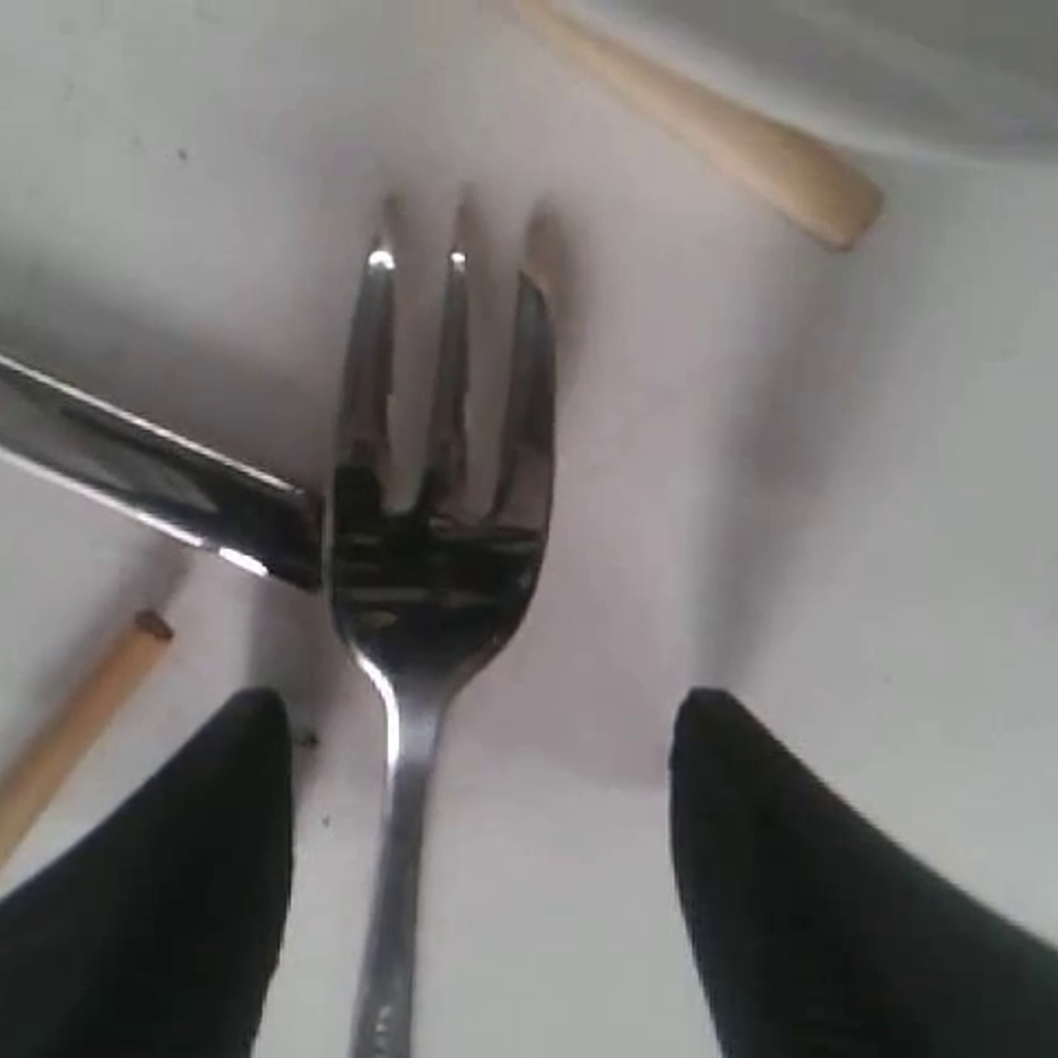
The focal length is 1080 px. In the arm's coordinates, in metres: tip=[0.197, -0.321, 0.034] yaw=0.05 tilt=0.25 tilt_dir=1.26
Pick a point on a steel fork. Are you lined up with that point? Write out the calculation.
Steel fork: at (430, 583)
Spot straight below the gripper: (478, 747)
Error right in the image ≈ -0.006 m
Error up in the image ≈ 0.021 m
Image right, in the arm's axes = (cos(yaw), sin(yaw)) = (cos(0.05), sin(0.05)) = (0.999, 0.050)
Image up, in the arm's axes = (-sin(yaw), cos(yaw)) = (-0.050, 0.999)
Move = error right * image right + error up * image up = -0.006 * (0.999, 0.050) + 0.021 * (-0.050, 0.999) = (-0.007, 0.021) m
Target = tip + move = (0.197, -0.321) + (-0.007, 0.021) = (0.190, -0.300) m
Length of the move = sqrt((-0.007)^2 + 0.021^2) = 0.022 m
Lined up (within 0.02 m)? 0.022 >= 0.02, so no
